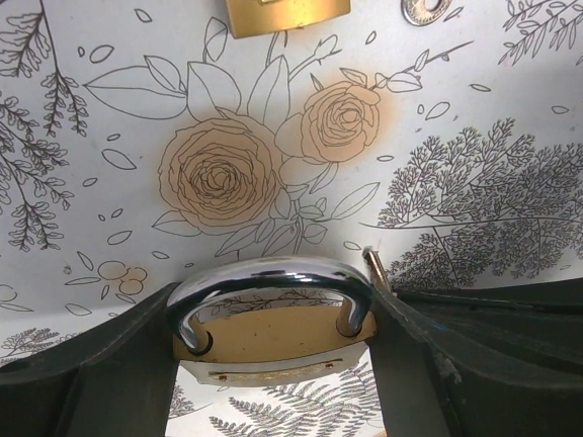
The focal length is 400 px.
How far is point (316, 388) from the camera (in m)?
0.212
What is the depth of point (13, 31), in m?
0.092
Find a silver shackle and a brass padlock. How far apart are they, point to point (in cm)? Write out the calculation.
Silver shackle: pixel (232, 280), depth ≈ 10.7 cm
Brass padlock: pixel (252, 17), depth ≈ 9.1 cm
Offset in the image plane ≈ 6.3 cm
Depth offset = 10.7 - 9.1 = 1.6 cm
Total distance = sqrt(offset in the image plane^2 + depth offset^2) = sqrt(6.3^2 + 1.6^2) = 6.5 cm
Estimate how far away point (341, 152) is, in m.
0.130
